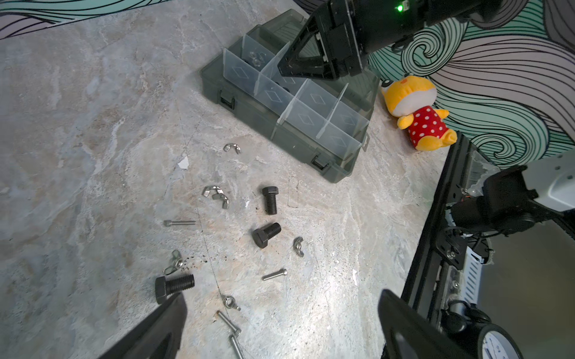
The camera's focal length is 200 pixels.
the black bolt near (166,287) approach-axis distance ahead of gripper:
4 inches.
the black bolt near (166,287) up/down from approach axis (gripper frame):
5 inches down.
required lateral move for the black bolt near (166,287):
Left.
